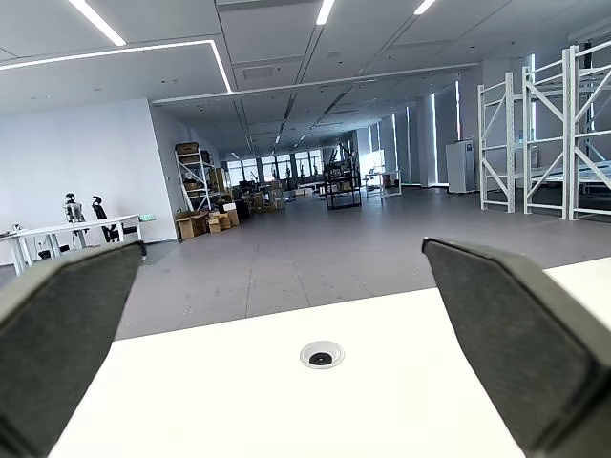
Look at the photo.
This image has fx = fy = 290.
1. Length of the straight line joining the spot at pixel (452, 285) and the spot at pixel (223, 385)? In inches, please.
16 inches.
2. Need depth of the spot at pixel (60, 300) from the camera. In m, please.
0.06 meters.
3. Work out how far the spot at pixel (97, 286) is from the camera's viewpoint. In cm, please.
7 centimeters.
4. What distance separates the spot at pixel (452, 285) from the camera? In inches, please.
3 inches.
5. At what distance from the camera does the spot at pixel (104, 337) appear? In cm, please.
8 centimeters.
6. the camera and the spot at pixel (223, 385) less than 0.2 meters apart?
Nope.
